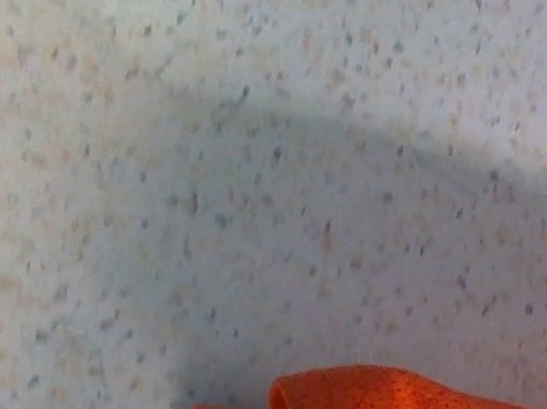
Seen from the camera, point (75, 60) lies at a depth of 180 millimeters.
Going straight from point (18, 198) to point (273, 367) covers 81 millimeters.
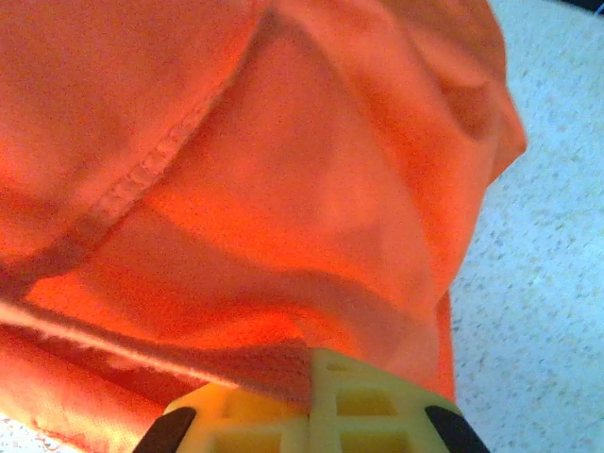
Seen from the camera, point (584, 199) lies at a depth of 268 millimeters.
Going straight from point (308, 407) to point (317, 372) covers 13 millimeters.
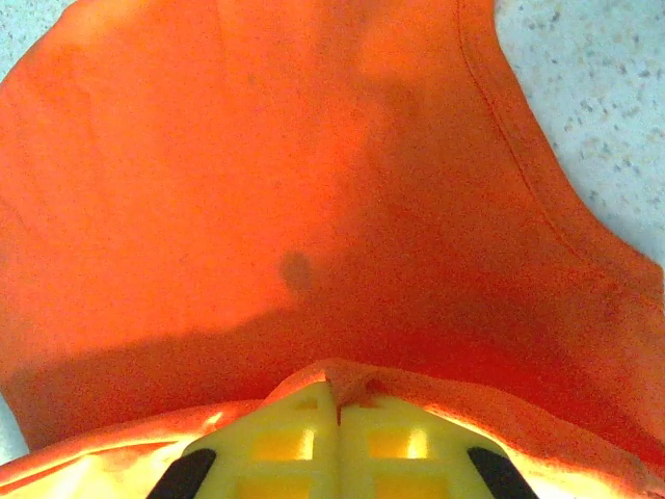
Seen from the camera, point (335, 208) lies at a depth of 209 millimeters.
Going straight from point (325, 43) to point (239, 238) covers 116 millimeters.
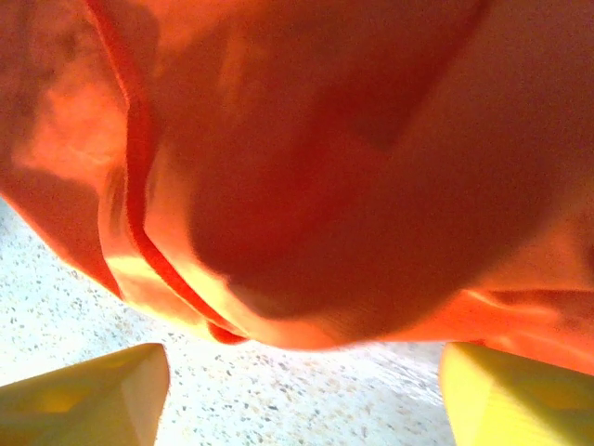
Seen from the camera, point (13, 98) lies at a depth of 251 millimeters.
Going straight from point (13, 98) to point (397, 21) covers 272 millimeters.
